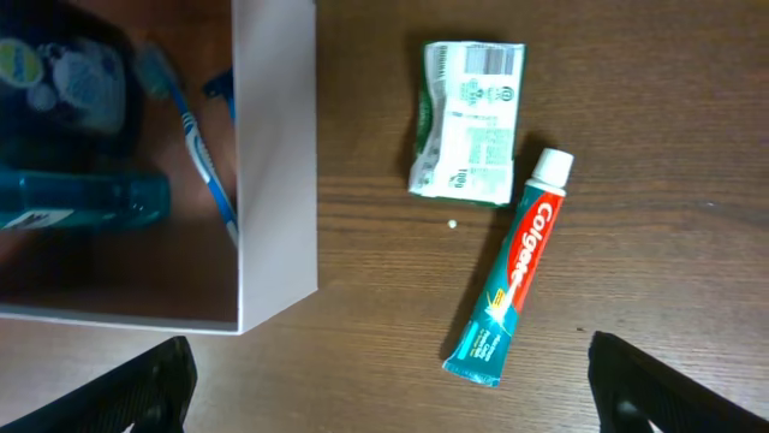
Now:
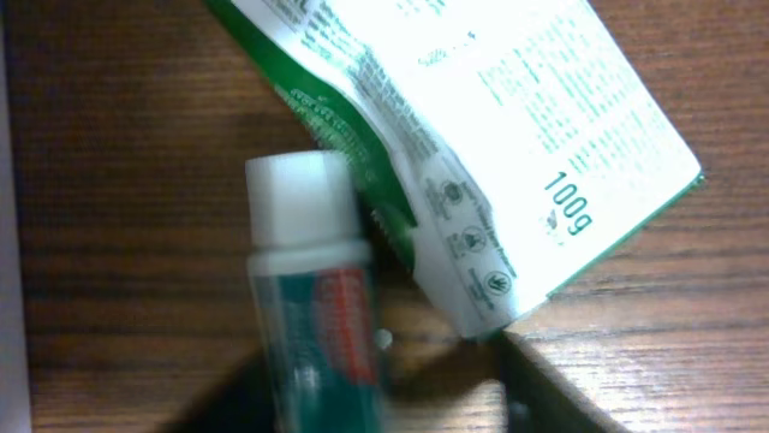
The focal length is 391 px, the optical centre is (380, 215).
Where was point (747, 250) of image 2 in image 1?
[618, 192]
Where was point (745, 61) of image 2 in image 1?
[618, 108]
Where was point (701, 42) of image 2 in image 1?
[597, 100]
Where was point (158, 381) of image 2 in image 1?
[361, 237]
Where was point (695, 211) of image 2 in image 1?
[593, 174]
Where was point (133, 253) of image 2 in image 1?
[355, 186]
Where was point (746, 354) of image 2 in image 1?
[616, 238]
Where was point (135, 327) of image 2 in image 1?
[354, 215]
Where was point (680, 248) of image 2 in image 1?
[586, 190]
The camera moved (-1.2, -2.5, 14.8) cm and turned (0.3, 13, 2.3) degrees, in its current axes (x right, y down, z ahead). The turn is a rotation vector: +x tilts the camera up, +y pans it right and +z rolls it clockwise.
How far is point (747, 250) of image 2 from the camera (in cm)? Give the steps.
Same point in image 1: (618, 192)
Lens distortion: small
Corrected for the turn = (618, 192) rotated by (-0.3, -13, -2.3) degrees = (509, 189)
Shift in x = 509 − 747 = -238 px
Pixels from centre = 509 − 380 = 129 px
Depth = (focal length × move right − pixels from centre × move ahead) ÷ shift = (391 × (-1.2) − 129 × 14.8) ÷ (-238) = (-469.2 − 1909.2) ÷ (-238) = -2378.4 ÷ (-238) = 10.0 cm
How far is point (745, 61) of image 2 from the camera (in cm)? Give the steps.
Same point in image 1: (618, 108)
Lens distortion: small
Corrected for the turn = (618, 108) rotated by (-0.3, -13, -2.3) degrees = (506, 114)
Shift in x = 506 − 745 = -239 px
Pixels from centre = 506 − 380 = 126 px
Depth = (focal length × move right − pixels from centre × move ahead) ÷ shift = (391 × (-1.2) − 126 × 14.8) ÷ (-239) = (-469.2 − 1864.8) ÷ (-239) = -2334 ÷ (-239) = 9.8 cm
